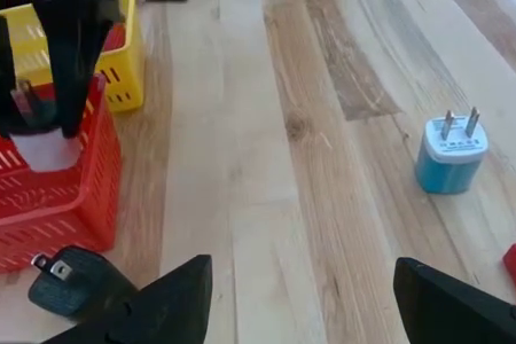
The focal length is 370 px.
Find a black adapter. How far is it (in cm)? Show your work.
Pixel: (75, 284)
Endpoints: (68, 319), (93, 252)
Span in the image = √((93 − 68)² + (319 − 252)²) = 72 px
Actual span ≈ 3.2 cm
Depth = focal length × actual span ÷ span in the image = 370 × 3.2 ÷ 72 = 16.4 cm
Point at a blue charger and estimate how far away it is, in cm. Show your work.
Pixel: (451, 154)
Endpoints: (443, 194), (461, 114)
Span in the image = √((461 − 443)² + (194 − 114)²) = 82 px
Actual span ≈ 4.5 cm
Depth = focal length × actual span ÷ span in the image = 370 × 4.5 ÷ 82 = 20.3 cm
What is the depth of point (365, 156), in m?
0.25
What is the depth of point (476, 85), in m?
0.27
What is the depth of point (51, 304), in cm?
16.9
